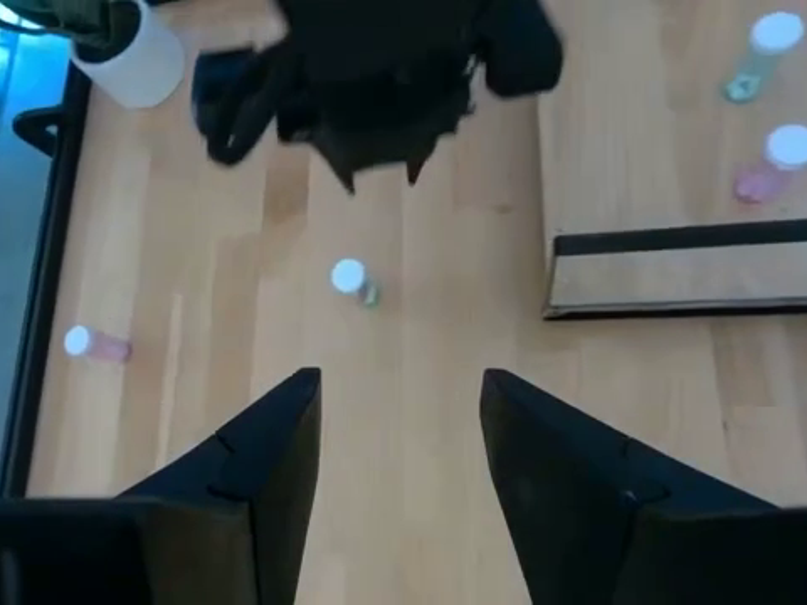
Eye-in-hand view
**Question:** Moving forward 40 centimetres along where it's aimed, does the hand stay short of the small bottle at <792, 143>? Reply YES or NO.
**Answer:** NO

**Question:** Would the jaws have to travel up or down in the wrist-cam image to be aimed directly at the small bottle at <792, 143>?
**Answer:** up

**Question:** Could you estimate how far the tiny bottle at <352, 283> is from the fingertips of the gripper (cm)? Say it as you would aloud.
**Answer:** thirty-two centimetres

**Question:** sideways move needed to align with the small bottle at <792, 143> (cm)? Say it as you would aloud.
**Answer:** right by twenty-five centimetres

